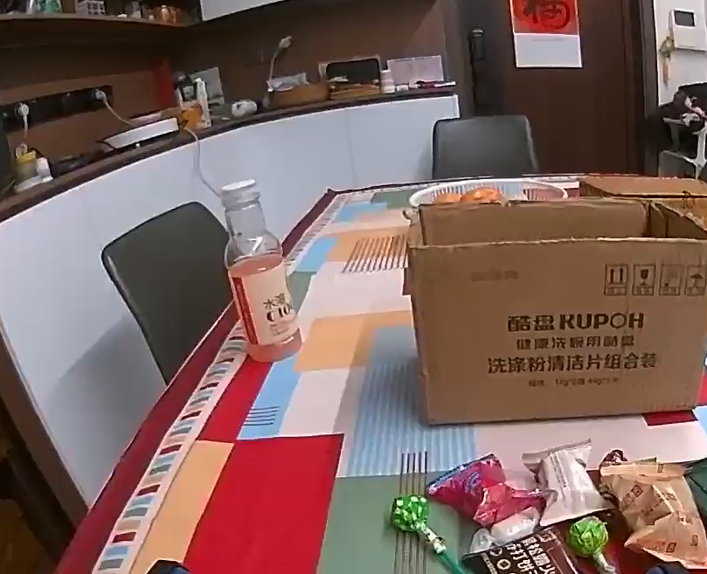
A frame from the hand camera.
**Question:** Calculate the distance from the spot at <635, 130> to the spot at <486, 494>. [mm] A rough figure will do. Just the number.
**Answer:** 2660

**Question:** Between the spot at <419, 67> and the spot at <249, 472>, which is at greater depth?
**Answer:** spot at <419, 67>

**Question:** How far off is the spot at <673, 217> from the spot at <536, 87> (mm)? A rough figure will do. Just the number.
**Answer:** 2344

